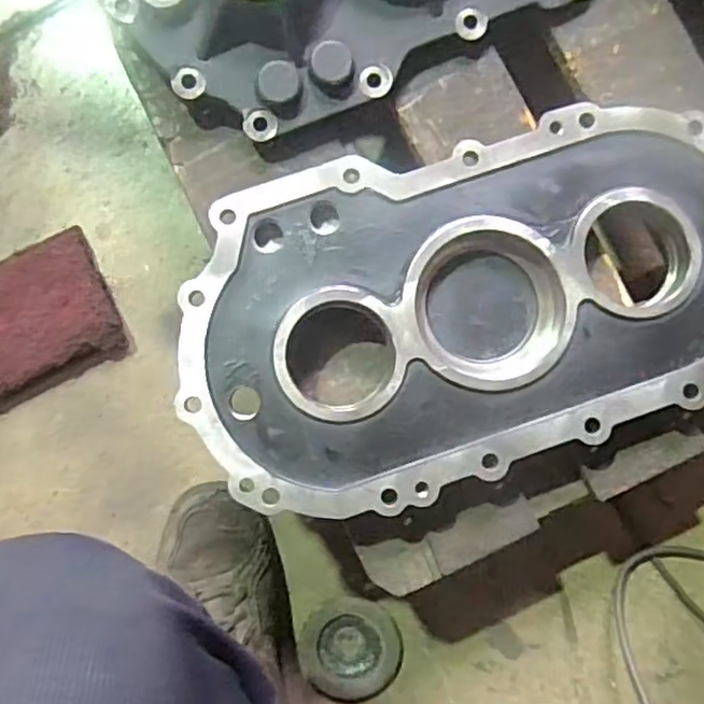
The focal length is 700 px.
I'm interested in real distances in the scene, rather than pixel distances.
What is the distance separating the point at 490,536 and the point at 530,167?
0.26 m

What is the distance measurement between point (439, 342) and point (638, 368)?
0.13m

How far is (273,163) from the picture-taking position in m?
0.51

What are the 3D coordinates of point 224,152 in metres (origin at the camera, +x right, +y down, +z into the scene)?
(-0.095, -0.149, 0.510)

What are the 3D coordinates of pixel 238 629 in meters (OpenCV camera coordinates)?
(-0.092, 0.222, 0.576)

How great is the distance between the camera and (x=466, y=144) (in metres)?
0.47

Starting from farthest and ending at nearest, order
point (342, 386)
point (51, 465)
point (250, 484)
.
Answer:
point (51, 465) > point (342, 386) > point (250, 484)

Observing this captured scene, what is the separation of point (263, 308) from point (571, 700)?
455 mm

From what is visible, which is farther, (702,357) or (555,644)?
(555,644)

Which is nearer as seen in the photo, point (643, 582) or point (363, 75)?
point (363, 75)

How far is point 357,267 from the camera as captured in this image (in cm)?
47.1

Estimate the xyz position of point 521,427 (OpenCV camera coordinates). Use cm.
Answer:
(11.0, 4.9, 46.9)

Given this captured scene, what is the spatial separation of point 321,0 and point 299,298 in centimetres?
21.2

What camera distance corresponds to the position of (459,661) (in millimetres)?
651

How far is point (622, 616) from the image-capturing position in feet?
2.11

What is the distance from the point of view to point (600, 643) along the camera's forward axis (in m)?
0.64

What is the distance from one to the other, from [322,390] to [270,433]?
0.204 feet

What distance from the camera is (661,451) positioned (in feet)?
1.69

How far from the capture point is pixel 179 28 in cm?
47.0

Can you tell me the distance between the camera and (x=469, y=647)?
25.63 inches

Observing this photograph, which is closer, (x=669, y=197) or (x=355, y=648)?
(x=669, y=197)

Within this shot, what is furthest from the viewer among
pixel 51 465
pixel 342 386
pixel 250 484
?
pixel 51 465

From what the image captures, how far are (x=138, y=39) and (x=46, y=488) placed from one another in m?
0.40
